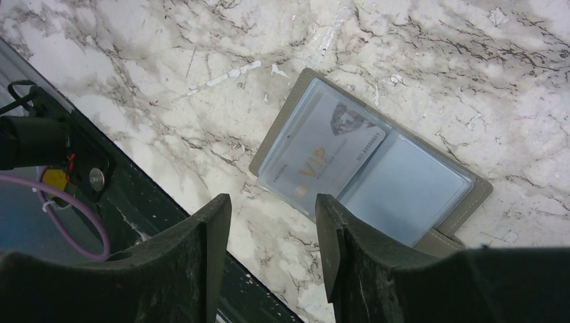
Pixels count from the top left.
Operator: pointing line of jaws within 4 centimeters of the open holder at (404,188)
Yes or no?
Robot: No
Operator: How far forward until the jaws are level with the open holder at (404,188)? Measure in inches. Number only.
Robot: 1.2
